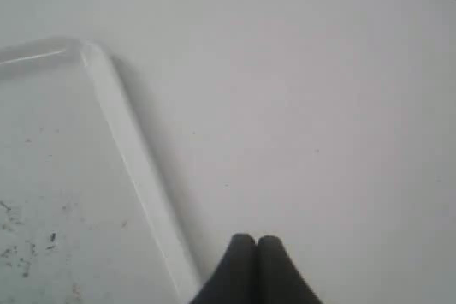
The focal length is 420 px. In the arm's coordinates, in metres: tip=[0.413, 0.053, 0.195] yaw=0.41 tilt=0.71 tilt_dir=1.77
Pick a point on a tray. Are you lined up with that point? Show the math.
Tray: pixel (89, 270)
Where the gripper would land if it went straight down: (201, 289)
Gap right in the image ≈ -0.075 m
Gap up in the image ≈ 0.011 m
Image right, in the arm's axes = (cos(yaw), sin(yaw)) = (cos(0.41), sin(0.41)) = (0.917, 0.399)
Image up, in the arm's axes = (-sin(yaw), cos(yaw)) = (-0.399, 0.917)
Move = gap right * image right + gap up * image up = -0.075 * (0.917, 0.399) + 0.011 * (-0.399, 0.917) = (-0.073, -0.020) m
Goal = tip + move = (0.413, 0.053) + (-0.073, -0.020) = (0.340, 0.033) m
Distance to move = sqrt((-0.073)^2 + (-0.020)^2) = 0.076 m
Lined up (within 0.02 m)? 0.076 >= 0.02, so no
